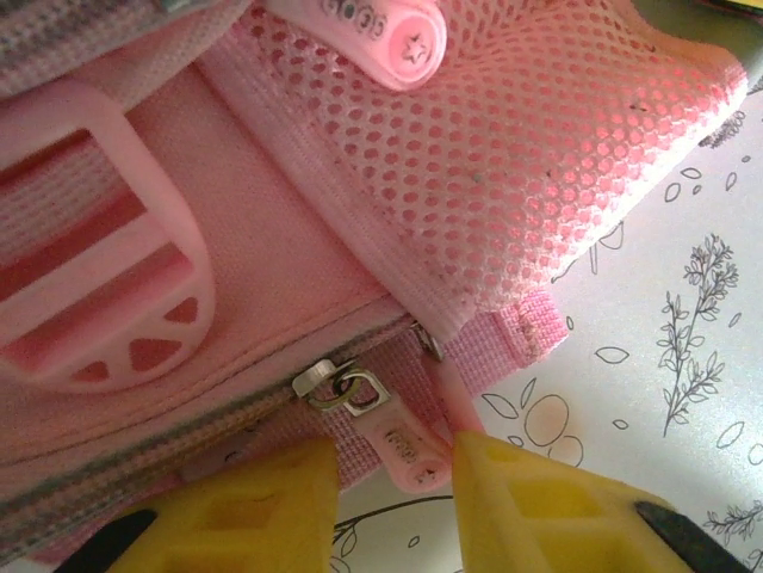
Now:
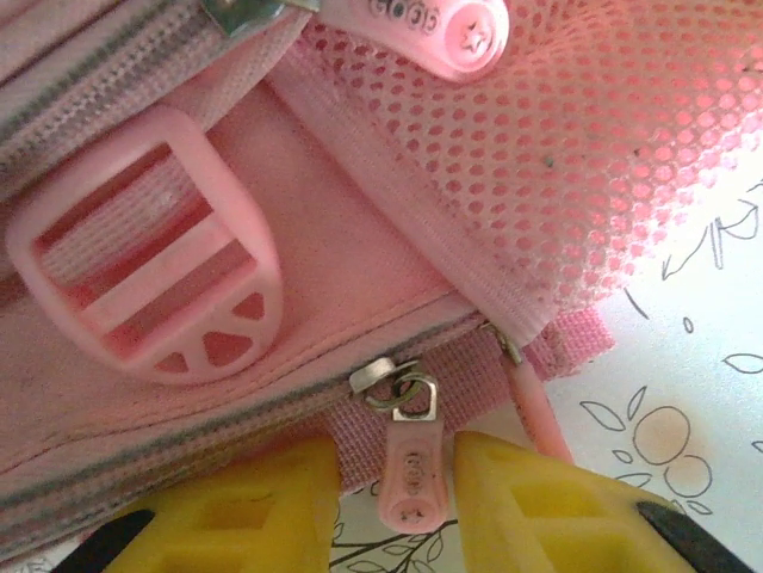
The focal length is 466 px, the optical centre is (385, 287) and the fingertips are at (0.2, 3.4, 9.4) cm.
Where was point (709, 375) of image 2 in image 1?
[584, 366]
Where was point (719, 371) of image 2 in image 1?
[591, 363]
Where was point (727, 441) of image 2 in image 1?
[596, 421]
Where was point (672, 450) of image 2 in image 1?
[555, 432]
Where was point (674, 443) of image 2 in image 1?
[556, 426]
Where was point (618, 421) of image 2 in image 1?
[512, 410]
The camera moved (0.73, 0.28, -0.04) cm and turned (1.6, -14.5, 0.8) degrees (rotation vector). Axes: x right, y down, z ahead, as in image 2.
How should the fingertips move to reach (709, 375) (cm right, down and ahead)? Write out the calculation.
Match in image 1: (584, 366)
Lens distortion: small
Without the rotation = (584, 366) rotated by (-1.6, 14.5, -0.8) degrees = (747, 389)
Shift in x = 747 − 709 = 38 px
Pixels from centre = 747 − 385 = 362 px
Depth = (focal length × move right − pixels from centre × move ahead) / shift = (466 × 0.73 − 362 × (-0.04)) / 38 = (340.18 − (-14.48)) / 38 = 354.66 / 38 = 9.3 cm
Right of the camera = (x − centre x) × depth / focal length = (709 − 385) × 9.3 / 466 = 6.5 cm
Down from the camera = (y − centre y) × depth / focal length = (375 − 287) × 9.3 / 466 = 1.8 cm
Offset = (right, down, depth) − fingertips = (6.5, 1.8, 9.3) − (0.2, 3.4, 9.4) = (6.3, -1.6, -0.1) cm
Would the fingertips close on that exact spot? no
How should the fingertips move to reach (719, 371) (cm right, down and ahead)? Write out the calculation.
Match in image 1: (591, 363)
Lens distortion: small
Without the rotation = (591, 363) rotated by (-1.6, 14.5, -0.8) degrees = (757, 386)
Shift in x = 757 − 719 = 38 px
Pixels from centre = 757 − 385 = 372 px
Depth = (focal length × move right − pixels from centre × move ahead) / shift = (466 × 0.73 − 372 × (-0.04)) / 38 = (340.18 − (-14.88)) / 38 = 355.06 / 38 = 9.3 cm
Right of the camera = (x − centre x) × depth / focal length = (719 − 385) × 9.3 / 466 = 6.7 cm
Down from the camera = (y − centre y) × depth / focal length = (371 − 287) × 9.3 / 466 = 1.7 cm
Offset = (right, down, depth) − fingertips = (6.7, 1.7, 9.3) − (0.2, 3.4, 9.4) = (6.5, -1.7, -0.1) cm
Would the fingertips close on that exact spot? no
